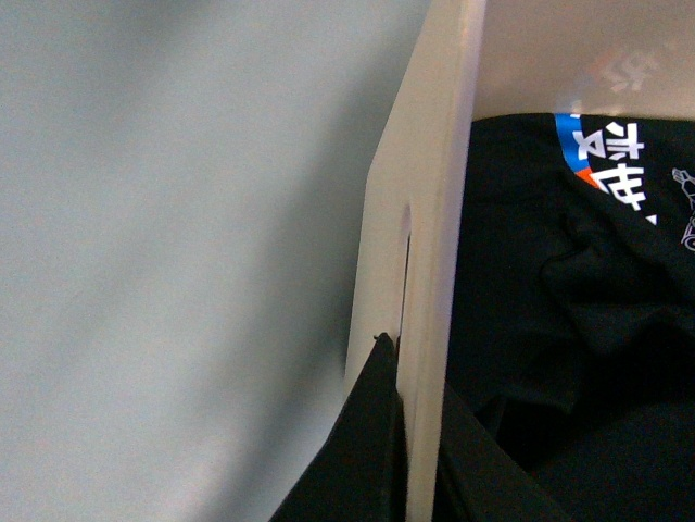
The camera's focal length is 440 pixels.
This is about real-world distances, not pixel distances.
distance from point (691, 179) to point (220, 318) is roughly 30.3 cm
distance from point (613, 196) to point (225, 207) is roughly 24.8 cm
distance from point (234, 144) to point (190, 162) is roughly 3.3 cm
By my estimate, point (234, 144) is 31.1 cm from the camera.
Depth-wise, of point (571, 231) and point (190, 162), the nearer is point (571, 231).
